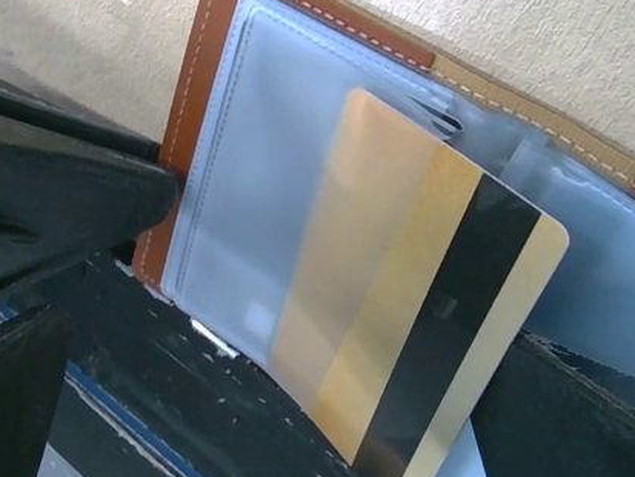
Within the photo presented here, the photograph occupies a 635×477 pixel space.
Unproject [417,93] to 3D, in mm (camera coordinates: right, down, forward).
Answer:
(20, -30, 136)

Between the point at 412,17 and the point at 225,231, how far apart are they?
0.071m

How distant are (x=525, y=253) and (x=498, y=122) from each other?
2.9 centimetres

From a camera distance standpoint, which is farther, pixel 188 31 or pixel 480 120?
pixel 188 31

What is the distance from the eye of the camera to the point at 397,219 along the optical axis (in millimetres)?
137

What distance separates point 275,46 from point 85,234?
0.213ft

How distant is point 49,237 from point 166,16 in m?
0.063

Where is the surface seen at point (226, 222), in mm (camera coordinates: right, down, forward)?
(-24, -4, 171)

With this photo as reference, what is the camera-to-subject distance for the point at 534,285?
0.385 ft

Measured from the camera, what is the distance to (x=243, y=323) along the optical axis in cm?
18.1

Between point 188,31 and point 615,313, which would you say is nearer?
point 615,313

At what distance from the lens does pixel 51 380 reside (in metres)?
0.134

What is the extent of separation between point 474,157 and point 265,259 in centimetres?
5.9

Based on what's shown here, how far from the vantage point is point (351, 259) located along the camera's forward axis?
0.148m

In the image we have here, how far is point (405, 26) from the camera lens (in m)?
0.138

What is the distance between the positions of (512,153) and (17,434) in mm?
105

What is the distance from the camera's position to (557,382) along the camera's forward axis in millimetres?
101

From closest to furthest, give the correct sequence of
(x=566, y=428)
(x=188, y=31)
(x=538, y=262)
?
(x=566, y=428), (x=538, y=262), (x=188, y=31)

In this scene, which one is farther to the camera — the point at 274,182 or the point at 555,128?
the point at 274,182

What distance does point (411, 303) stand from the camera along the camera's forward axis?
137mm

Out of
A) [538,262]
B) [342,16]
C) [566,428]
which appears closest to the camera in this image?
[566,428]

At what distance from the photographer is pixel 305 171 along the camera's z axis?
0.499 feet

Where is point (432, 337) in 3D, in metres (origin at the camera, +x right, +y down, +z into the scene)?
(0.022, 0.019, 0.135)
